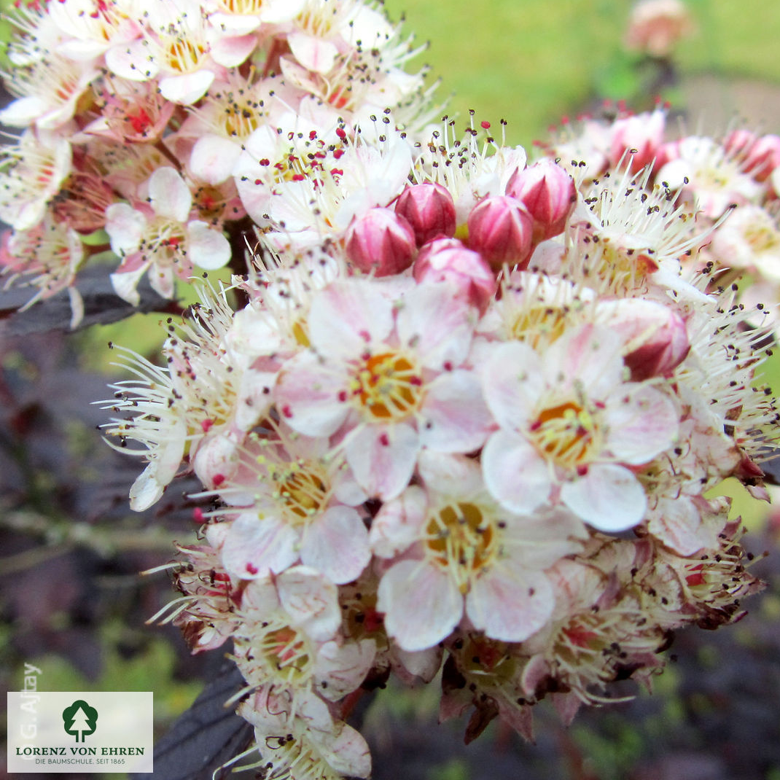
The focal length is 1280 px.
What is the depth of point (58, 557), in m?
0.154
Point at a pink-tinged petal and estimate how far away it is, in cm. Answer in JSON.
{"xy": [607, 497], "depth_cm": 8.2}
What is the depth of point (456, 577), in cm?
8.3
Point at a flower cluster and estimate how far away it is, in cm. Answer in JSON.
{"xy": [452, 435], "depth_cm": 8.2}
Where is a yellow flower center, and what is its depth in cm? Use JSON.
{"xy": [461, 541], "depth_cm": 8.5}
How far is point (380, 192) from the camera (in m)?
0.094
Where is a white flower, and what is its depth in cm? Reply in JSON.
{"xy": [386, 378], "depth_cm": 8.5}
